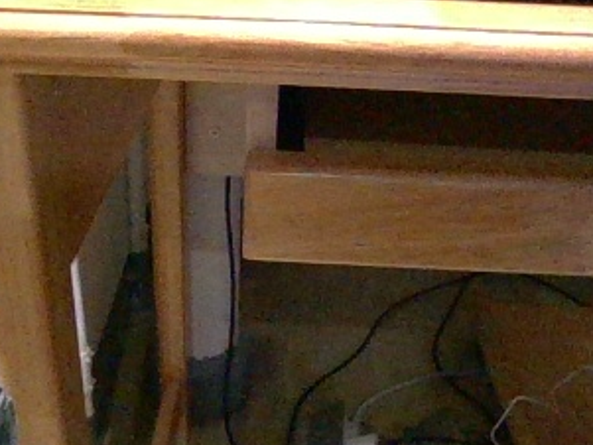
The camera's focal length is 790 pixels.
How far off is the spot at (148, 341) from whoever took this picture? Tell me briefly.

Approximately 1198 millimeters.

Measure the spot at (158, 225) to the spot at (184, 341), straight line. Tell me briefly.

They're about 179 millimeters apart.

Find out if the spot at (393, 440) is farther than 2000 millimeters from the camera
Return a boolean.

false

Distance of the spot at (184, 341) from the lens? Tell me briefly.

About 1017 millimeters.

